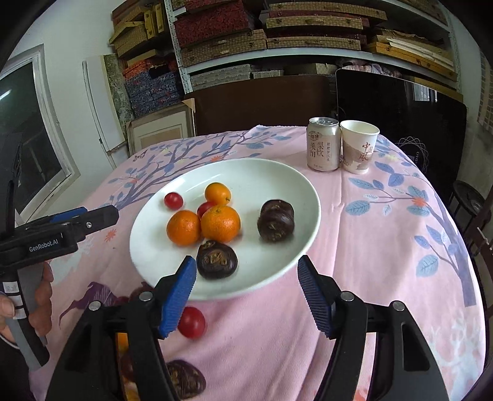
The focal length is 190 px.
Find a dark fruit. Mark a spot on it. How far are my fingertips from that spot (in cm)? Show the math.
Where the fingertips would meet: pixel (249, 262), depth ~ 12.9 cm
Dark fruit: pixel (216, 260), depth ~ 18.4 cm
Ahead = object depth - fingertip depth = 18.4 - 12.9 = 5.5 cm
Right of the fingertips ~ -3.2 cm
Down from the fingertips ~ 1.3 cm
Total distance = sqrt(ahead**2 + right**2 + down**2) = sqrt(5.5**2 + (-3.2)**2 + 1.3**2) = 6.5 cm
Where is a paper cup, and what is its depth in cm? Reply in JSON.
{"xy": [359, 146], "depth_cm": 26.0}
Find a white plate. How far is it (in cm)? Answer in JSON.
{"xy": [256, 173], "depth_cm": 31.6}
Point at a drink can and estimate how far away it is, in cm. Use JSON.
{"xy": [323, 143], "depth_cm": 28.7}
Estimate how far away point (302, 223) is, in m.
0.215
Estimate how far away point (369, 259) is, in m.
0.174
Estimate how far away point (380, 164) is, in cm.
29.8
